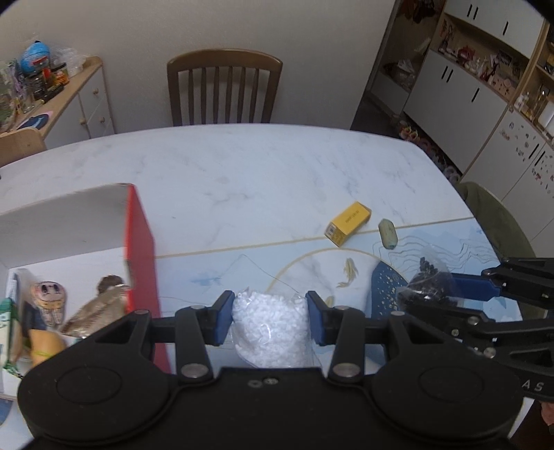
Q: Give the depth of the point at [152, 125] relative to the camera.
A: Along the camera's viewing axis, the point at [152, 125] is 105.1 centimeters out.
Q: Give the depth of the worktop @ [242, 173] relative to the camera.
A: Along the camera's viewing axis, the worktop @ [242, 173] is 42.2 centimeters out.
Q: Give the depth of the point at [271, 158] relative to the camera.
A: Along the camera's viewing axis, the point at [271, 158] is 45.7 centimeters out.
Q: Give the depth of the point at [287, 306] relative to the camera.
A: Along the camera's viewing axis, the point at [287, 306] is 13.3 centimeters out.
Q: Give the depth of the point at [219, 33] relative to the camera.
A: Along the camera's viewing axis, the point at [219, 33] is 78.3 centimeters out.
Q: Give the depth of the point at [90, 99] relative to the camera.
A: Along the camera's viewing axis, the point at [90, 99] is 65.3 centimeters out.
